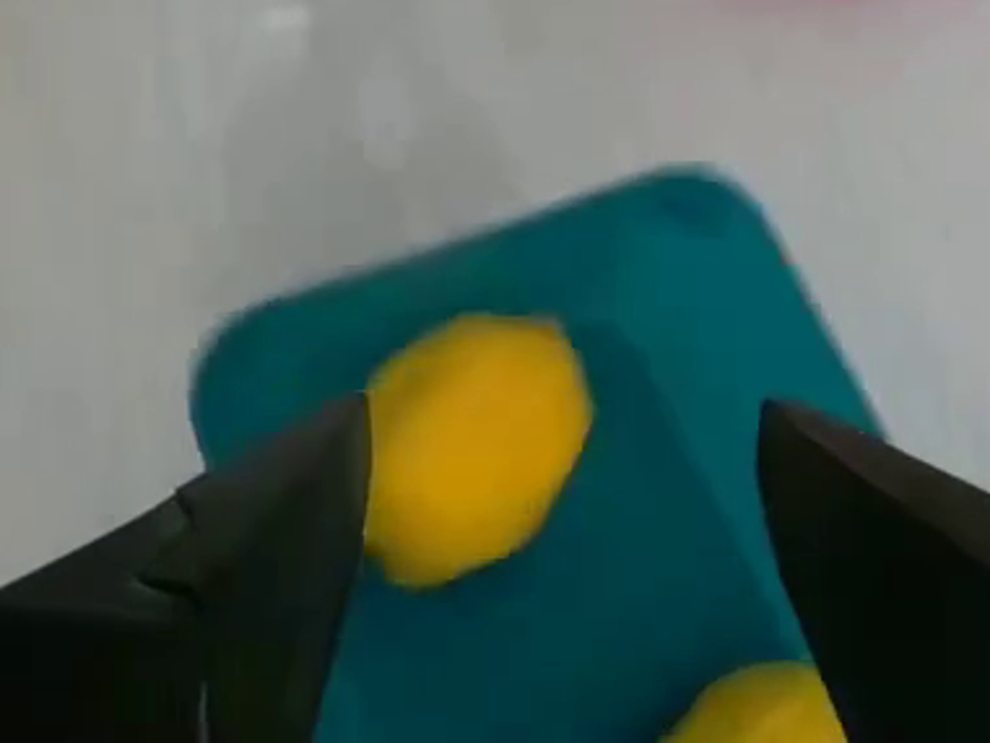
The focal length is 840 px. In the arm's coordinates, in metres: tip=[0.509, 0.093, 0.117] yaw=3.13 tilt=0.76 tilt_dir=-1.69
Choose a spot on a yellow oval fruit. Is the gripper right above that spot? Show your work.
Yellow oval fruit: pixel (762, 705)
Going straight down, the gripper lands at: (513, 501)
Gap right in the image ≈ 0.055 m
Gap up in the image ≈ -0.040 m
Image right, in the arm's axes = (cos(yaw), sin(yaw)) = (cos(3.13), sin(3.13)) = (-1.000, 0.012)
Image up, in the arm's axes = (-sin(yaw), cos(yaw)) = (-0.012, -1.000)
Move = gap right × image right + gap up × image up = 0.055 × (-1.000, 0.012) + (-0.040) × (-0.012, -1.000) = (-0.055, 0.041) m
Target = tip + move = (0.509, 0.093) + (-0.055, 0.041) = (0.454, 0.134) m
Length of the move = √((-0.055)² + 0.041²) = 0.069 m
Lined up (within 0.02 m)? 0.069 ≥ 0.02, so no
